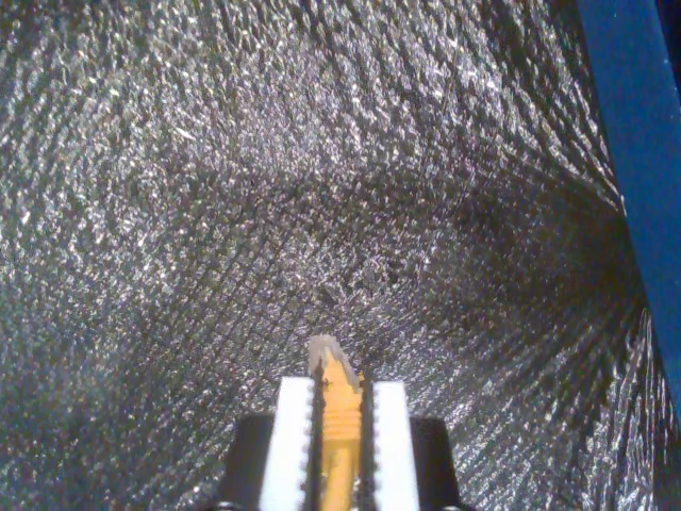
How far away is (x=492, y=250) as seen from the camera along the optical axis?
35.4 cm

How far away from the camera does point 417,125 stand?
1.157 ft

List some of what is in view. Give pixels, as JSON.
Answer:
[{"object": "small clear plug", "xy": [325, 355]}]

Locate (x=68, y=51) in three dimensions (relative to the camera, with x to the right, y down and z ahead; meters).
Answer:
(-0.142, -0.102, 0.331)

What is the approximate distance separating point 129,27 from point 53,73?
0.04 meters

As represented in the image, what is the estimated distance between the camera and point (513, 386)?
347 mm

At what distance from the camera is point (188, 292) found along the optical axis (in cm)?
33.4

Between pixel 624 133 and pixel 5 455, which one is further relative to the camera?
pixel 624 133

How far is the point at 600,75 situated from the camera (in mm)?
368

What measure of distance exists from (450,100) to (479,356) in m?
0.14

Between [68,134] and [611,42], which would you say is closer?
[68,134]

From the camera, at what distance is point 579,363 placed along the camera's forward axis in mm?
353

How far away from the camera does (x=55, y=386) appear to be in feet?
1.06

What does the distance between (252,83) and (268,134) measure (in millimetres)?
28

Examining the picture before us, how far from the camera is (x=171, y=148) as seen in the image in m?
0.34

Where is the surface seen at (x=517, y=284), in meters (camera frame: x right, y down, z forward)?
(0.092, 0.017, 0.354)

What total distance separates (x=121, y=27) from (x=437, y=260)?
0.669ft
